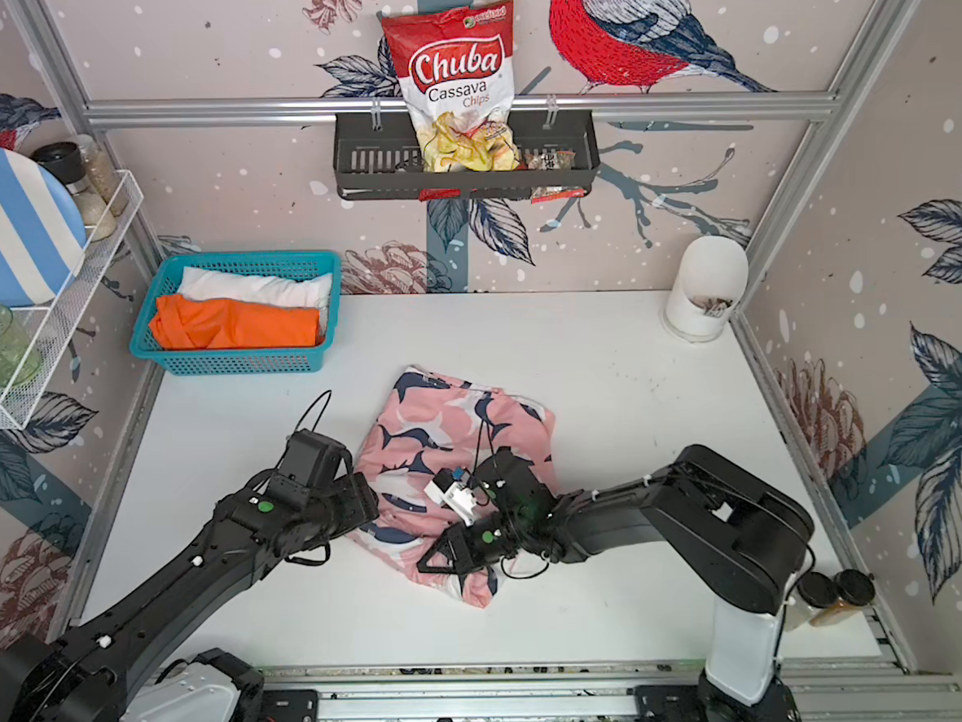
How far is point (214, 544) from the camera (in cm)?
54.7
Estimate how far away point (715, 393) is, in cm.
109.7
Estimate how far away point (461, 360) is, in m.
1.131
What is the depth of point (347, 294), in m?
1.276
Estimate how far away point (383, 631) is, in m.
0.877
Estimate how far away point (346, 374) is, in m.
1.105
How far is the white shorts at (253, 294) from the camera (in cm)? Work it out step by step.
True size ≈ 30.2 cm
Edge pixels: (177, 289), (329, 298)
Size in the image = √((329 − 177)² + (298 − 289)²) = 152 px
Focal length ≈ 590 px
Distance from the camera = focal length × true size ÷ size in the image = 590 × 30.2 ÷ 152 = 117.2 cm
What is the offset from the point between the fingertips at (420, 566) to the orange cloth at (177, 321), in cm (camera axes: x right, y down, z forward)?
-44.6, -36.7, 21.5
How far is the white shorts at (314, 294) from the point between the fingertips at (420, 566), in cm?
54.3
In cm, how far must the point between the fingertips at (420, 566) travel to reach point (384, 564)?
5.5
